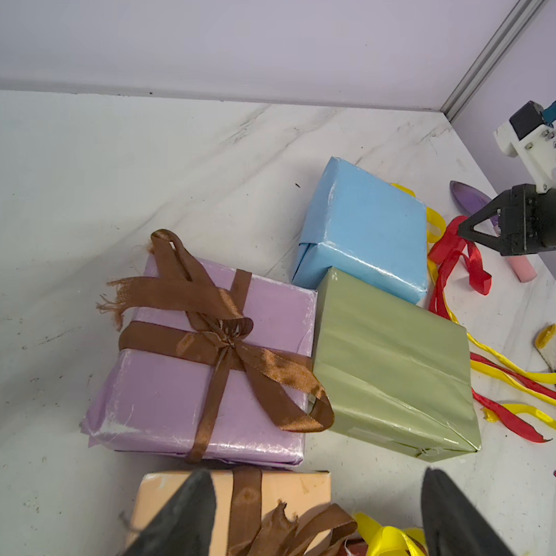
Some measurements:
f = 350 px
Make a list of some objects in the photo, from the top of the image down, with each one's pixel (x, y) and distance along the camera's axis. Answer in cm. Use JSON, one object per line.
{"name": "blue gift box", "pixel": [357, 223], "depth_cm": 37.2}
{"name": "brown ribbon", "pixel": [217, 319], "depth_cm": 25.4}
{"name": "green gift box", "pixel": [394, 373], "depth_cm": 32.2}
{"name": "purple gift box", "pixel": [149, 402], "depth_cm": 22.0}

